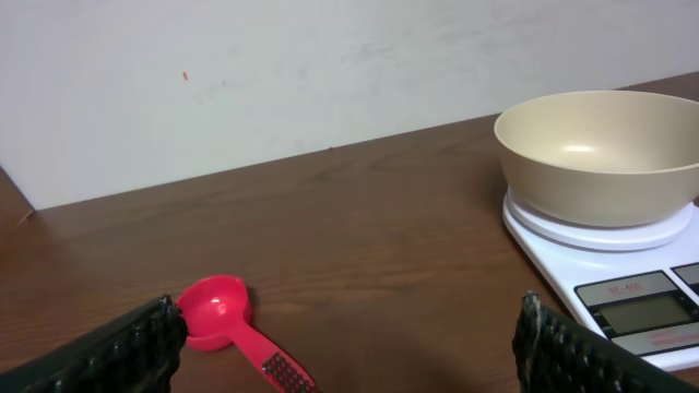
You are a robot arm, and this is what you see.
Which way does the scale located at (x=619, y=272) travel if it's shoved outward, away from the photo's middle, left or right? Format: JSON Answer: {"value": "right"}
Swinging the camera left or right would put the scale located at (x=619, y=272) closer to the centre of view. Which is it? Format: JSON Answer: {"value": "right"}
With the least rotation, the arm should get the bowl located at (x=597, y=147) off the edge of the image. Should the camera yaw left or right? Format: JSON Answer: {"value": "left"}
